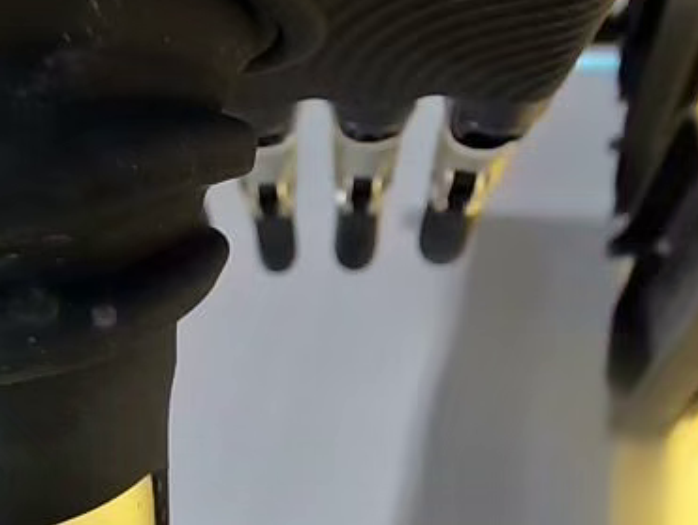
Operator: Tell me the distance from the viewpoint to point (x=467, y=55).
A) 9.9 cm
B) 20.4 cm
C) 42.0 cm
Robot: A
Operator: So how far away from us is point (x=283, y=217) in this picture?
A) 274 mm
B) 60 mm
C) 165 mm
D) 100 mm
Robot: C
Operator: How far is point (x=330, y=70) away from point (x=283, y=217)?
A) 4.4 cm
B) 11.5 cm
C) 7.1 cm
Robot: C
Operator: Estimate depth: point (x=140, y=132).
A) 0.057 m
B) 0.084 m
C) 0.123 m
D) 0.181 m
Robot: A
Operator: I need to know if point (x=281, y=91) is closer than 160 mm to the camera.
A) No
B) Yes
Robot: B
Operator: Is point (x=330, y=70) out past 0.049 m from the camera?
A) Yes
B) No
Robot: A
